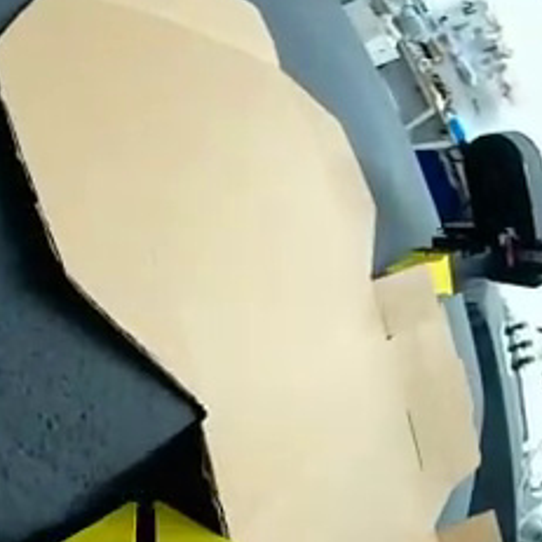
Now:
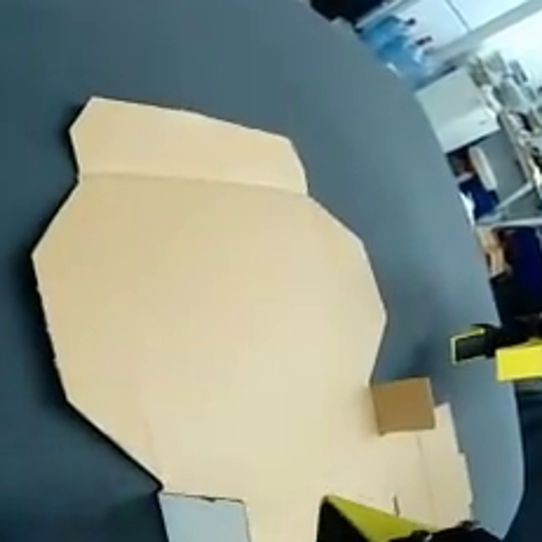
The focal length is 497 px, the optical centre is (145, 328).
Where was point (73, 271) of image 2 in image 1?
[47, 90]
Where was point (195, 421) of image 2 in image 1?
[229, 317]
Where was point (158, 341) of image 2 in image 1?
[168, 203]
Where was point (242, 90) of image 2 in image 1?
out of view
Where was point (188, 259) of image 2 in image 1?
[184, 105]
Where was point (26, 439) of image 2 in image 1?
[1, 363]
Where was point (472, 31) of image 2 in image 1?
out of view
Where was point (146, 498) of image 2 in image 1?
[187, 432]
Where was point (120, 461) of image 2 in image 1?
[148, 384]
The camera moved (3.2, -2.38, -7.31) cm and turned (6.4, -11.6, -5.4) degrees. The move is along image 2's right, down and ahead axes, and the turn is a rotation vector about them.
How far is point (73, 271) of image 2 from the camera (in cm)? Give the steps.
Same point in image 1: (47, 90)
Lens distortion: too large to triangulate
Depth by eye ≈ 19.1 cm
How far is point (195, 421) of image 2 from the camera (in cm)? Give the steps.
Same point in image 1: (229, 317)
Lens distortion: small
Corrected for the turn = (229, 317) rotated by (-6.4, 11.6, 5.4) degrees = (336, 387)
Parallax in x = 336 − 195 = 141 px
Pixels from centre = 336 − 145 = 191 px
Depth = (focal length × move right − pixels from centre × move ahead) ÷ parallax = (497 × 3.2 − 191 × (-7.31)) ÷ 141 = (1590.4 − (-1396.21)) ÷ 141 = 2986.61 ÷ 141 = 21.2 cm
